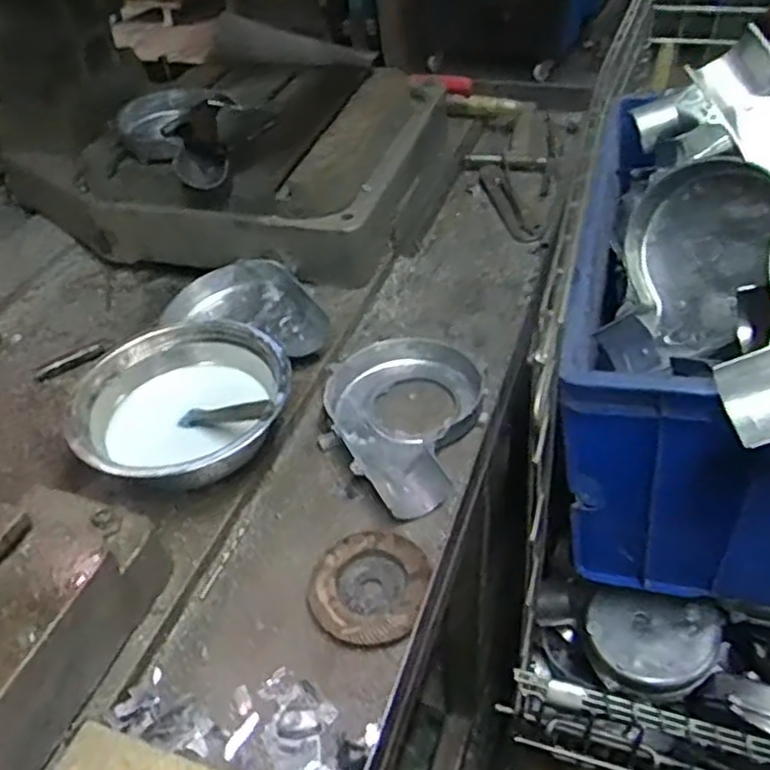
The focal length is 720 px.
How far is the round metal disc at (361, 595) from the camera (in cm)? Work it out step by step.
Opposite edges: (308, 586), (428, 586)
Actual size ~ 9.2 cm
Size in the image = 428 - 308 = 120 px
Distance = focal length * actual size / size in the image = 720 * 9.2 / 120 = 55.2 cm
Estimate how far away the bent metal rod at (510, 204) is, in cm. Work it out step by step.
Opposite edges: (485, 164), (532, 243)
Actual size ~ 12.4 cm
Size in the image = sqrt((532 - 485)**2 + (243 - 164)**2) = 92 px
Distance = focal length * actual size / size in the image = 720 * 12.4 / 92 = 97.0 cm
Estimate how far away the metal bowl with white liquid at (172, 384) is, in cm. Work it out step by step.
Opposite edges: (69, 404), (285, 404)
Actual size ~ 18.9 cm
Size in the image = 285 - 69 = 216 px
Distance = focal length * actual size / size in the image = 720 * 18.9 / 216 = 63.0 cm
